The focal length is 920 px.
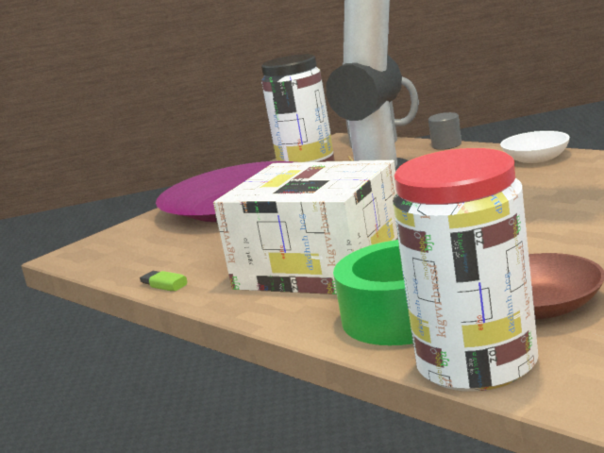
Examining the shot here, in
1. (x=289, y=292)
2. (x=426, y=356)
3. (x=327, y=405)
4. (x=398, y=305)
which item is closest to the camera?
(x=426, y=356)

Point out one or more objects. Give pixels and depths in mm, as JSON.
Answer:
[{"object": "jar", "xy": [466, 268], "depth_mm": 605}, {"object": "box", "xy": [304, 223], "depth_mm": 827}]

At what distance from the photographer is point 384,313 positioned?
720mm

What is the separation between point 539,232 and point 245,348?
0.312m

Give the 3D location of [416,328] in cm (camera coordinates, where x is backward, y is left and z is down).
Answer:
(-65.0, -8.1, 7.2)

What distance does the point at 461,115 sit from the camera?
469.0cm

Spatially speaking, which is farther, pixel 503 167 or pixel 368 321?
pixel 368 321

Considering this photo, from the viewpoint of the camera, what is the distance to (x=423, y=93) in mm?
4632

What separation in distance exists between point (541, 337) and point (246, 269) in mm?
296

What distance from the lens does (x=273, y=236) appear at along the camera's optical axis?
848 millimetres

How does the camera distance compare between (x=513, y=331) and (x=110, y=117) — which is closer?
(x=513, y=331)

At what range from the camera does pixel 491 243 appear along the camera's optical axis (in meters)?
0.602

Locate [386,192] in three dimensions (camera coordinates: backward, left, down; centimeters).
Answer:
(-87.9, -8.0, -3.3)

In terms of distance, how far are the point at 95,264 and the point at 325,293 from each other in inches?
12.35

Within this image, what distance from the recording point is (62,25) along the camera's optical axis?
14.198 feet

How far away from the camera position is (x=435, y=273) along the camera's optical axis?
61.4 centimetres

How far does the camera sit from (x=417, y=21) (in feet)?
14.817

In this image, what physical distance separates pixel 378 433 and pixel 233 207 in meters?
1.450
